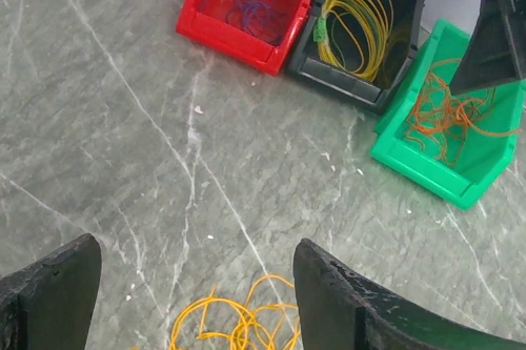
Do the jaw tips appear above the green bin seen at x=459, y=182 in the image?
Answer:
No
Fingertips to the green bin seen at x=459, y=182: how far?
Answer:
Approx. 41.0 cm
